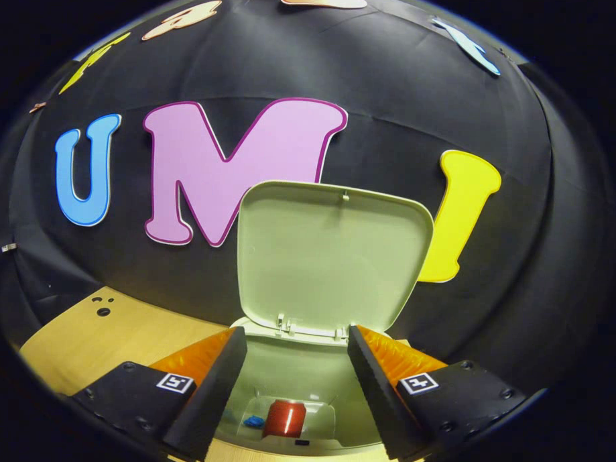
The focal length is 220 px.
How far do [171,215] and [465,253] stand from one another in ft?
1.888

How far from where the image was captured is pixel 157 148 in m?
0.285

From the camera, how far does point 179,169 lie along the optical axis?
30.3 centimetres

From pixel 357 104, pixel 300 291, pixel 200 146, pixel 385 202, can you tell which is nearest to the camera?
pixel 385 202

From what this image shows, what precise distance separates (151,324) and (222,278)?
1.207ft

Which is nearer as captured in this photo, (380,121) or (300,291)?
(300,291)

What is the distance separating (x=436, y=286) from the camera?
0.388 meters

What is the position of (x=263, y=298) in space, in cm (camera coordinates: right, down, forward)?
(-4.8, 8.1, 21.9)

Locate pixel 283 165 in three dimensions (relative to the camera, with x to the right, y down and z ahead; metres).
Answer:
(-0.034, -0.108, 0.301)

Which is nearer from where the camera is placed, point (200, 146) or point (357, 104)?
point (357, 104)

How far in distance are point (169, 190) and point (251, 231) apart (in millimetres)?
239

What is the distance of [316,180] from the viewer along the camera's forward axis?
0.308m

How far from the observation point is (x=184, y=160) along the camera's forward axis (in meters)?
0.297

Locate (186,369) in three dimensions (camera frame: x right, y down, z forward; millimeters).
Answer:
(-59, 76, 71)

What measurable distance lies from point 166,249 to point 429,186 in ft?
1.669

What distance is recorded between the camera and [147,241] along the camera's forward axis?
36.8 cm

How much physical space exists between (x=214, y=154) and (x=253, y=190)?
0.172 metres

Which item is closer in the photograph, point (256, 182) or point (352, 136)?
point (352, 136)

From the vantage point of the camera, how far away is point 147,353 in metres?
0.350

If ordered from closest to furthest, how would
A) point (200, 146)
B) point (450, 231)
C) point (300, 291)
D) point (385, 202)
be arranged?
point (385, 202) < point (300, 291) < point (200, 146) < point (450, 231)

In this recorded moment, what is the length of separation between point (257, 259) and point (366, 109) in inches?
10.98

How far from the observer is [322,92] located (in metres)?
0.256

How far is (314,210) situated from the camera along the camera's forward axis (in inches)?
7.39
